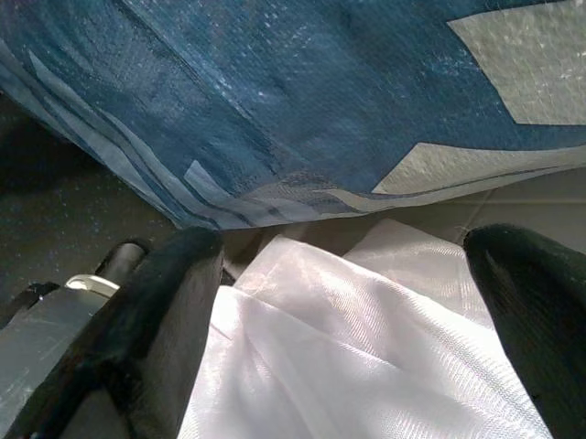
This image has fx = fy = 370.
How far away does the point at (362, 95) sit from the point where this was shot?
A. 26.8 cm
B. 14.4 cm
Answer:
B.
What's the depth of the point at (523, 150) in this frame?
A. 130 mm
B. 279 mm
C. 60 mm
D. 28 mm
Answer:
A.
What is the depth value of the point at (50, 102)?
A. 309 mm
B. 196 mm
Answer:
A.
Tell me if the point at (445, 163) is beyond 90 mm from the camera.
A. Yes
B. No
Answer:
A.
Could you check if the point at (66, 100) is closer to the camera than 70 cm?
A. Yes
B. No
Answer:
A.
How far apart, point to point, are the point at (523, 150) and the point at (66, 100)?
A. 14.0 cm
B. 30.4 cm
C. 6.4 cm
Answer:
B.
